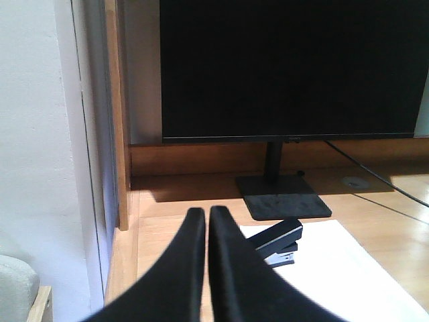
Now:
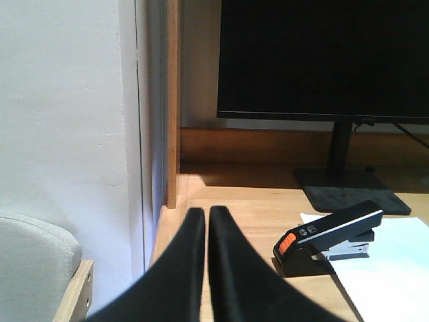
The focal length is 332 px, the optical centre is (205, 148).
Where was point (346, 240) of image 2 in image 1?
[275, 253]
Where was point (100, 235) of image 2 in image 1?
[55, 261]
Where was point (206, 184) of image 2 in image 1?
[156, 201]
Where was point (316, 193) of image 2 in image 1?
[254, 202]
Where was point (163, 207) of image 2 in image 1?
[116, 229]
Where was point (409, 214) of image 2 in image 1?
[330, 216]
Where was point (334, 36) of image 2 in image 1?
[262, 69]
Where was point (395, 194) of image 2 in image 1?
[320, 197]
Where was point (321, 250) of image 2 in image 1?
hidden
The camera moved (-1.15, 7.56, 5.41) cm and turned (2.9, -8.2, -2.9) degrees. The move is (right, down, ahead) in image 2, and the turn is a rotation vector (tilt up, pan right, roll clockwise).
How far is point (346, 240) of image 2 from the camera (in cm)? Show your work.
In image 1: (275, 253)
Lens distortion: small
Corrected for the turn = (275, 253) rotated by (-2.9, 8.2, 2.9) degrees = (322, 281)
Disparity in y = 281 - 240 = 41 px
Pixels from centre = 281 - 148 = 133 px
Depth = (focal length × move down - pixels from centre × move ahead) / disparity = (332 × 7.56 - 133 × 5.41) / 41 = (2509.92 - 719.53) / 41 = 1790.39 / 41 = 43.7 cm
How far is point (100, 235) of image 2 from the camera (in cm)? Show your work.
In image 1: (55, 261)
Lens distortion: small
Corrected for the turn = (55, 261) rotated by (-2.9, 8.2, 2.9) degrees = (101, 267)
Disparity in y = 267 - 235 = 32 px
Pixels from centre = 267 - 148 = 119 px
Depth = (focal length × move down - pixels from centre × move ahead) / disparity = (332 × 7.56 - 119 × 5.41) / 32 = (2509.92 - 643.79) / 32 = 1866.13 / 32 = 58.3 cm
